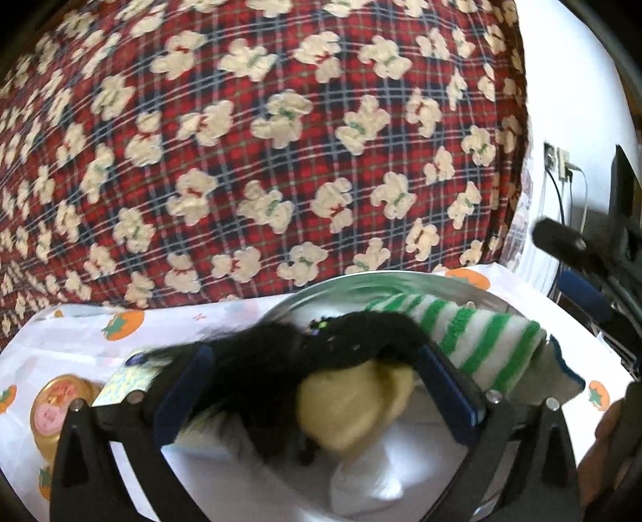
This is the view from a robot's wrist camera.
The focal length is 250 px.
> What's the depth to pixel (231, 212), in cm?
30.1 centimetres
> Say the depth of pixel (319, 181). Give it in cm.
30.6 centimetres
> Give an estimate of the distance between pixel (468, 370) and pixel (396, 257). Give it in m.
0.277 metres
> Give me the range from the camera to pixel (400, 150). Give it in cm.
30.3 centimetres
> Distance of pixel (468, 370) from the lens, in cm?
13.8 centimetres
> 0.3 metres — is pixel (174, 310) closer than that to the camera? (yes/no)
no
